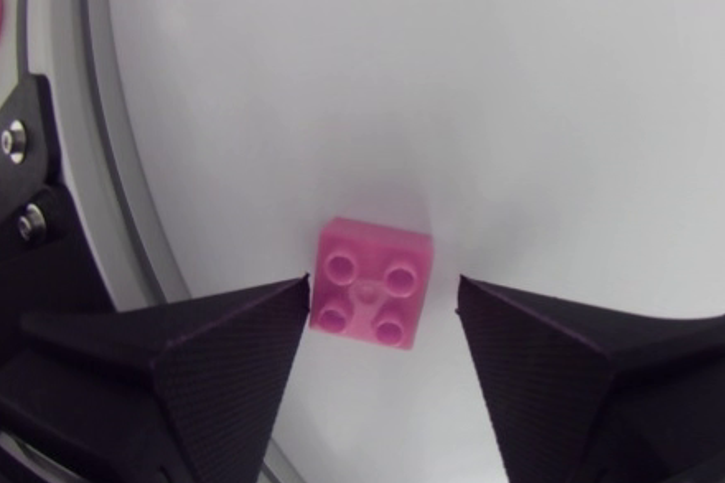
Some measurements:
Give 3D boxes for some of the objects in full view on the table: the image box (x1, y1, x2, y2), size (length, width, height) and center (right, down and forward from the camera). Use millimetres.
- pink toy brick: [310, 218, 433, 349], [32, 30, 23], [3, 10, 111] mm

